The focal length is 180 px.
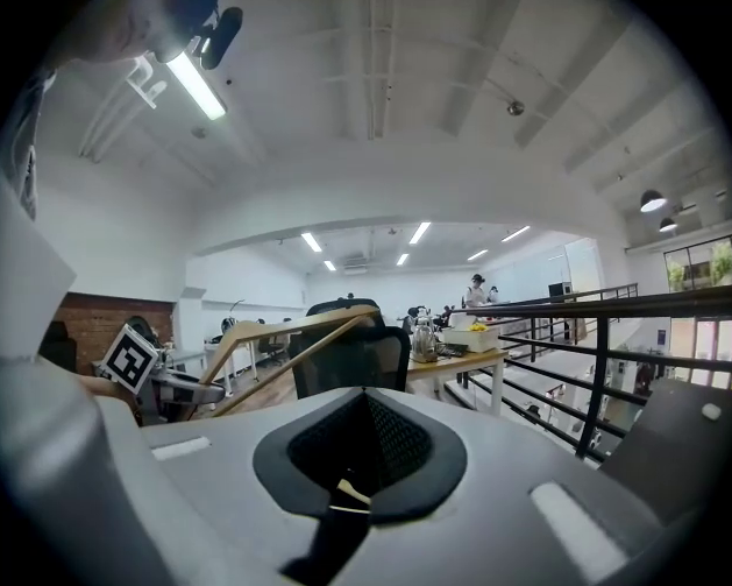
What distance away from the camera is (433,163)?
2.06 meters

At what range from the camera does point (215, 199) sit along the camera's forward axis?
204.3 cm

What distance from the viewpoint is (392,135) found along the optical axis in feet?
6.75

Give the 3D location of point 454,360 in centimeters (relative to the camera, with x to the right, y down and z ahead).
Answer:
(53.4, 40.4, 95.5)

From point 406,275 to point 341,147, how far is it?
441.3 cm

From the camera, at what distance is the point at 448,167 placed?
6.775 feet

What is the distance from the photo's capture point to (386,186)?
2.03m

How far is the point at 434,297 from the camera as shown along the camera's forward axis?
587.1cm

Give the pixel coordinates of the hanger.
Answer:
(290, 336)

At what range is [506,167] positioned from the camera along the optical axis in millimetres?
2100

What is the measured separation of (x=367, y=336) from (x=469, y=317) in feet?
3.25

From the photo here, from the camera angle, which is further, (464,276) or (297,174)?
(464,276)

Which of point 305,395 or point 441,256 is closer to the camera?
point 305,395

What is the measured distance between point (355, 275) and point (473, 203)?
429.6cm

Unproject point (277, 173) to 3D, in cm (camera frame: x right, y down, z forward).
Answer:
(-122.9, -168.7, 205.4)

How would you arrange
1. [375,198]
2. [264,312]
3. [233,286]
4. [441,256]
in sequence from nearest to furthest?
1. [375,198]
2. [233,286]
3. [264,312]
4. [441,256]

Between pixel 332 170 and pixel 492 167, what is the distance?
245.8 centimetres

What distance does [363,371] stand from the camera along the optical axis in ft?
2.26
